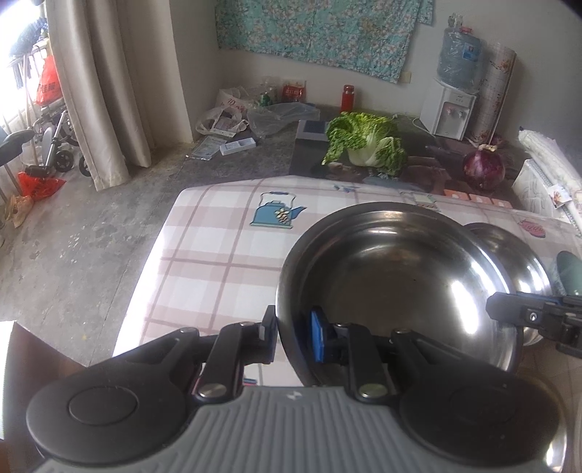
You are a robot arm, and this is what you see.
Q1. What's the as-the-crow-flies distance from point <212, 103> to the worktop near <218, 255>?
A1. Approx. 157.5 centimetres.

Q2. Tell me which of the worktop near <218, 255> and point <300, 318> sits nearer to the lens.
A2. Point <300, 318>.

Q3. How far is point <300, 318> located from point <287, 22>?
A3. Approx. 181.3 centimetres.

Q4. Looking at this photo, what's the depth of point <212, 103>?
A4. Approx. 149.9 centimetres.

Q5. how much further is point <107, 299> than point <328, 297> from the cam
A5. Approx. 60.7 centimetres.

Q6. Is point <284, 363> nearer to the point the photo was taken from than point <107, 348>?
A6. Yes.

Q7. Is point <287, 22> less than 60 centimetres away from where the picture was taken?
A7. No.

